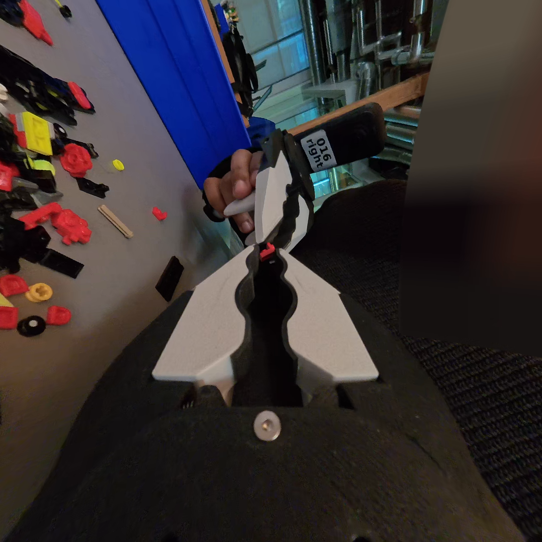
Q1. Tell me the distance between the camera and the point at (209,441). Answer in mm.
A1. 48 mm.

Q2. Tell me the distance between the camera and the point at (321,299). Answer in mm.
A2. 92 mm.

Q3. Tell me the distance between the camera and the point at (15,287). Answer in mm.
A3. 89 mm.

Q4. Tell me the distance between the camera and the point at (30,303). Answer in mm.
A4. 93 mm.

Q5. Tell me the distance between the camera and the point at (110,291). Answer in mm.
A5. 133 mm.

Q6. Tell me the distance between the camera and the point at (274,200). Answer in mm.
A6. 164 mm.

